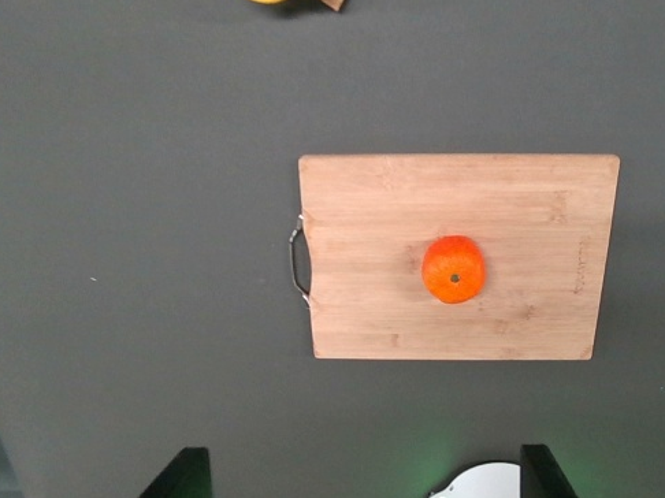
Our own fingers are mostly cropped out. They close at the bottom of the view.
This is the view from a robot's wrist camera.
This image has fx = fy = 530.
**For alignment with the orange, would you move the gripper left or right? Tell me briefly.**
Right for the orange.

**How far apart are the jaw tips and the cutting board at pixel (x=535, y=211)? Report lengths in inches. A rough figure will do. Answer in a sentence.**
The fingertips are 18 in from the cutting board.

**The orange: still ahead of the fingertips after they advance 9.5 in in the direction they face? Yes or no?**
Yes.

